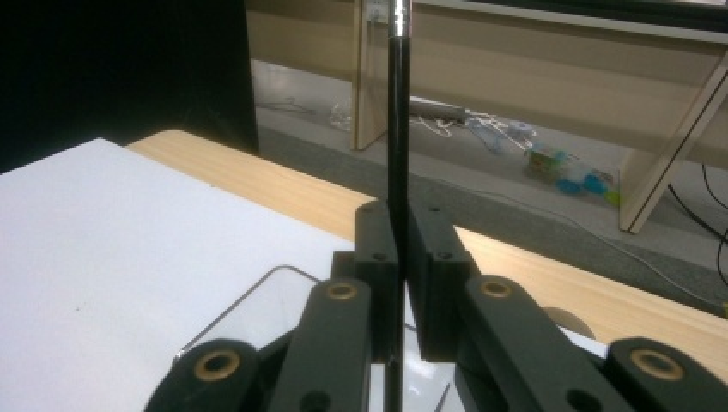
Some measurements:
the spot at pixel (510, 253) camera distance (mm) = 352
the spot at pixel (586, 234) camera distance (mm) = 1439
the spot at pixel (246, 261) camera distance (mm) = 306
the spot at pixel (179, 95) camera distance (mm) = 1167
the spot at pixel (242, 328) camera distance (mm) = 255
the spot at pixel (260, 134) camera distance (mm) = 1979
